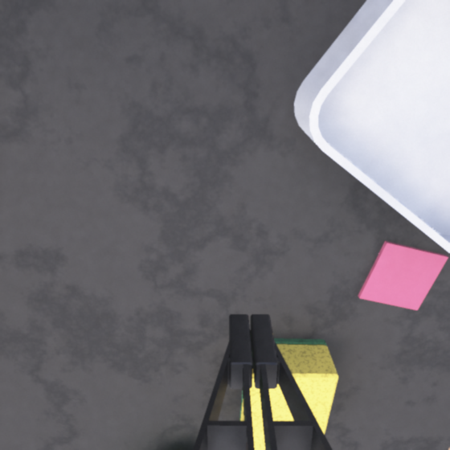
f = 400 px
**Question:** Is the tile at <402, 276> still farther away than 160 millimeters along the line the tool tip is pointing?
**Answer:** No.

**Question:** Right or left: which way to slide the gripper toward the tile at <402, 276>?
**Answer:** Right.

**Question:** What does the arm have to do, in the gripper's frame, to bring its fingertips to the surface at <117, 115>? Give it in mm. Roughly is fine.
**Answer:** Left: 77 millimeters / up: 76 millimeters / forward: 110 millimeters.

